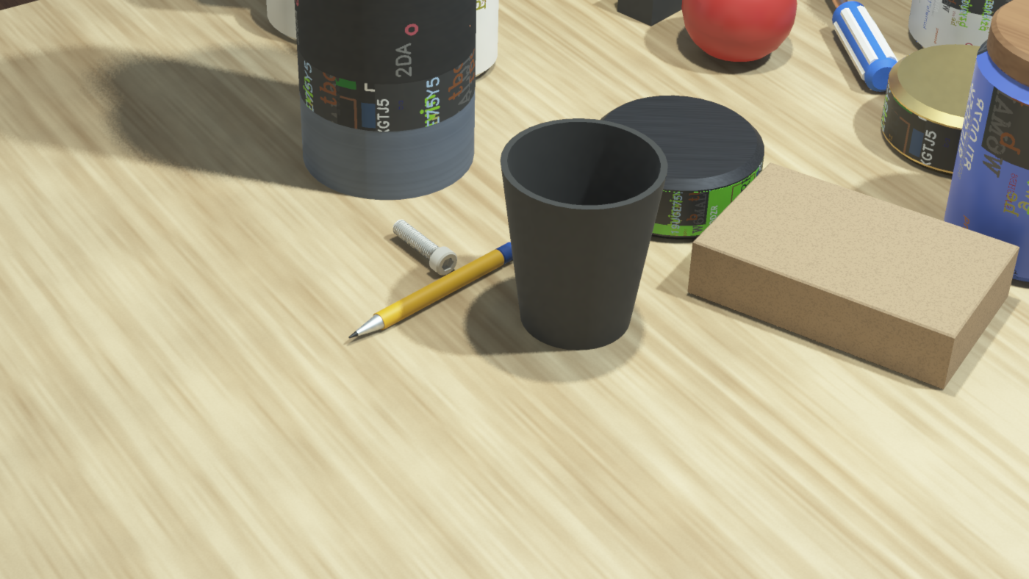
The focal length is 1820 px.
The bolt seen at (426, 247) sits 0.854 m from the camera.
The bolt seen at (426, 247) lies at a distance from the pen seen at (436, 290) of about 0.032 m.
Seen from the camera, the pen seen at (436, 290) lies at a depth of 0.831 m.
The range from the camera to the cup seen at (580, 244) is 0.765 m.
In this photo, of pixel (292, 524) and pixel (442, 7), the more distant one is pixel (442, 7).
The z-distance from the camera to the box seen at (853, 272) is 0.811 m.
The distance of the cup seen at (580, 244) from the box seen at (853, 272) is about 0.132 m.
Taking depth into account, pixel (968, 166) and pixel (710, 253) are 0.132 m apart.
